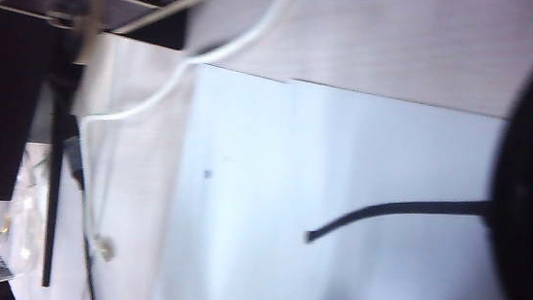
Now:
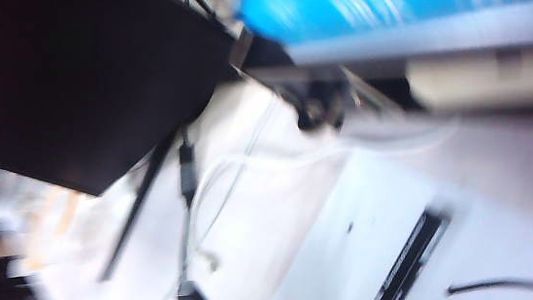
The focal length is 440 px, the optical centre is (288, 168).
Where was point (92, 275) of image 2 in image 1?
[39, 281]
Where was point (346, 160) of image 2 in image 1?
[195, 84]
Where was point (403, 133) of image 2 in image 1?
[238, 23]
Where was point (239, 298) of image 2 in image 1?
[132, 288]
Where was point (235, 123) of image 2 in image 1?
[106, 74]
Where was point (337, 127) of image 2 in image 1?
[179, 43]
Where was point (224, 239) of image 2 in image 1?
[114, 219]
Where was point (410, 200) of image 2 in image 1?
[256, 118]
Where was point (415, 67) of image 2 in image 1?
out of view
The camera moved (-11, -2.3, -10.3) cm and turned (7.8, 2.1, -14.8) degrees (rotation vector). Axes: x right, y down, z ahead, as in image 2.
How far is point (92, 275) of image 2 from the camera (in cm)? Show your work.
Match in image 1: (39, 281)
Lens distortion: small
Corrected for the turn = (39, 281) rotated by (-7.8, -2.1, 14.8) degrees = (-22, 275)
Parallax in x = -22 - 92 = -114 px
Pixels from centre = -22 - 288 = -310 px
Depth = (focal length * move right - pixels from centre * move ahead) / parallax = (440 * (-11) - (-310) * (-10.3)) / (-114) = (-4840 - 3193) / (-114) = -8033 / (-114) = 70.5 cm
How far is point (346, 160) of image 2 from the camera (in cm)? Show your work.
Match in image 1: (195, 84)
Lens distortion: small
Corrected for the turn = (195, 84) rotated by (-7.8, -2.1, 14.8) degrees = (197, 121)
Parallax in x = 197 - 346 = -149 px
Pixels from centre = 197 - 288 = -91 px
Depth = (focal length * move right - pixels from centre * move ahead) / parallax = (440 * (-11) - (-91) * (-10.3)) / (-149) = (-4840 - 937.3) / (-149) = -5777.3 / (-149) = 38.8 cm
